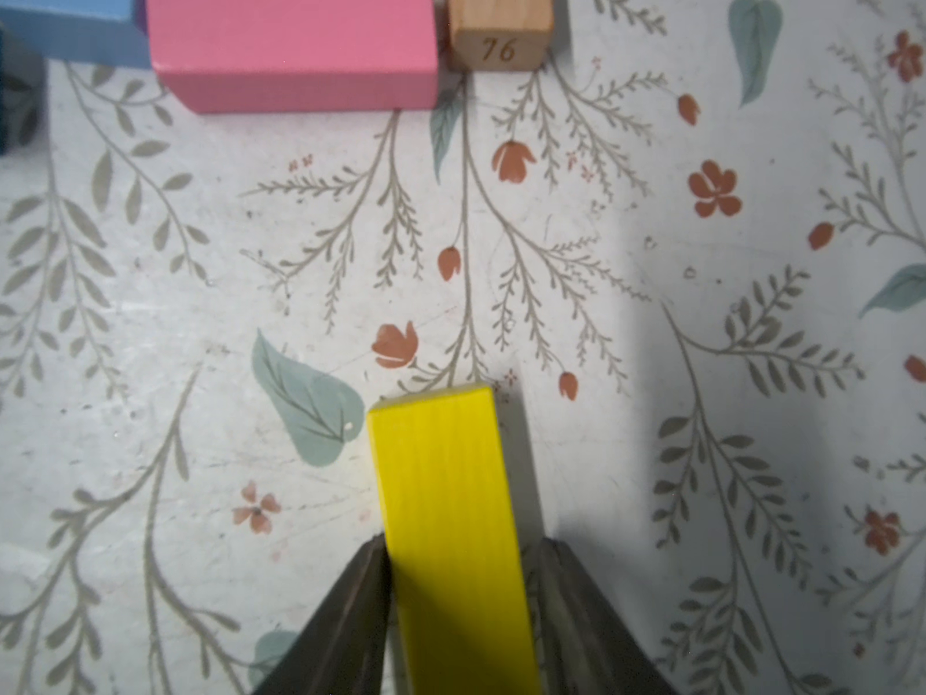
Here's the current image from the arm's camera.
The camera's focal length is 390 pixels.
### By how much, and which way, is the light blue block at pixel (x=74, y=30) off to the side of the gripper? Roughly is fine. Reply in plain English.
Taken left-right from the claw, the light blue block at pixel (x=74, y=30) is located 9 centimeters to the left.

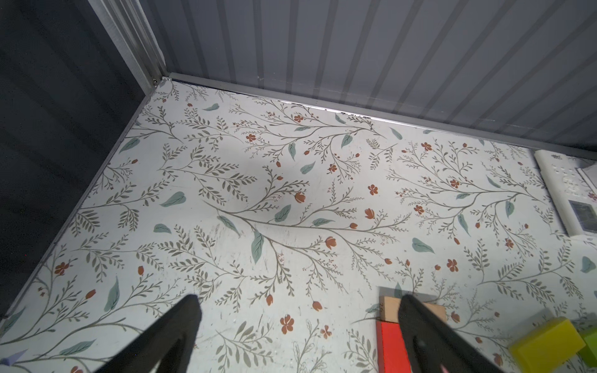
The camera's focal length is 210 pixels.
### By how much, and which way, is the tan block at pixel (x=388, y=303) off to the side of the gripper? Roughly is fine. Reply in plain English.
Taken left-right from the claw, the tan block at pixel (x=388, y=303) is located 11 centimeters to the right.

